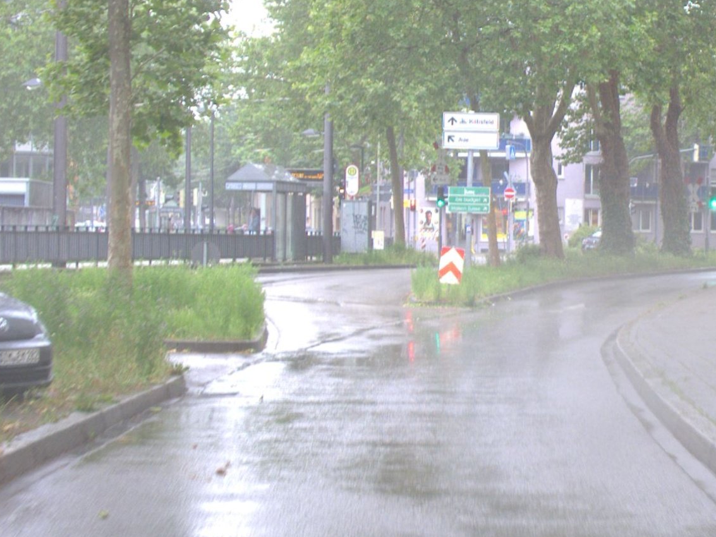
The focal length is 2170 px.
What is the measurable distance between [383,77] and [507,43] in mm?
3426

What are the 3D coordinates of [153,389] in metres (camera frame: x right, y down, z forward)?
(-1.66, 0.97, 17.66)

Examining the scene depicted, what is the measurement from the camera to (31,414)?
1450 cm

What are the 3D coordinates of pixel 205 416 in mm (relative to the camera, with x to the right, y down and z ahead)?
(-1130, 1090, 16145)

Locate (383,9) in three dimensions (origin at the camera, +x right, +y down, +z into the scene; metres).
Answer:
(0.65, -6.54, 54.90)

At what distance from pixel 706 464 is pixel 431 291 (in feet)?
115

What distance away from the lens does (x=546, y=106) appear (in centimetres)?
6368

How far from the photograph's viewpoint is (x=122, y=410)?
1620 cm

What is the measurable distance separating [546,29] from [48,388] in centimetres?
4009

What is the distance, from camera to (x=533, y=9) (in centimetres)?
5583

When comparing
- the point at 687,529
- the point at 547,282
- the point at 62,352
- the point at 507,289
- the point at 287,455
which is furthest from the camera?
the point at 547,282

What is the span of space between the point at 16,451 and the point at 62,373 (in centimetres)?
456

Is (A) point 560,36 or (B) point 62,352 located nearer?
(B) point 62,352

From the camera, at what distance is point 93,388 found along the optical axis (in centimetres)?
1678

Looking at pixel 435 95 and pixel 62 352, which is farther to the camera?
pixel 435 95

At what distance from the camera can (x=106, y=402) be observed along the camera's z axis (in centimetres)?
1598

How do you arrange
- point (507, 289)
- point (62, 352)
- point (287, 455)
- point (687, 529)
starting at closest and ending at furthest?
point (687, 529)
point (287, 455)
point (62, 352)
point (507, 289)

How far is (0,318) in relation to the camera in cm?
1392

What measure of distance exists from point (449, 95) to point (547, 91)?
2.57 metres

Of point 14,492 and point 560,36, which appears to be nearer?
point 14,492

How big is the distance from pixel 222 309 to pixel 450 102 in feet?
94.4

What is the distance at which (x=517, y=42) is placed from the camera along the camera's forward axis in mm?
55677

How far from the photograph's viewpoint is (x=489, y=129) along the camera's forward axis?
52111 mm
